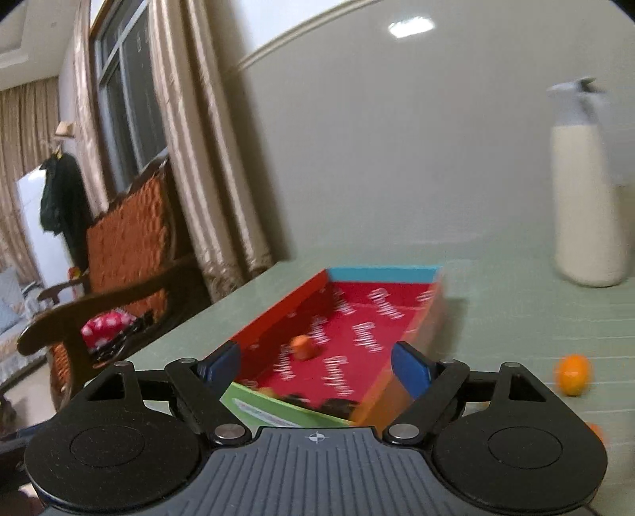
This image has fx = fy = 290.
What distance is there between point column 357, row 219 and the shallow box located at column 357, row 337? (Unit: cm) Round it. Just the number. 34
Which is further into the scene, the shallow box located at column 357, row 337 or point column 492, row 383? shallow box located at column 357, row 337
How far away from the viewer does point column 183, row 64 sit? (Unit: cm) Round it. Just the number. 56
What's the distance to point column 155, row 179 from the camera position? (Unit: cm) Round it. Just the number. 80
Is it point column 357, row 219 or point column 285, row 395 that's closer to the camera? point column 285, row 395
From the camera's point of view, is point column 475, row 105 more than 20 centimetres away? yes
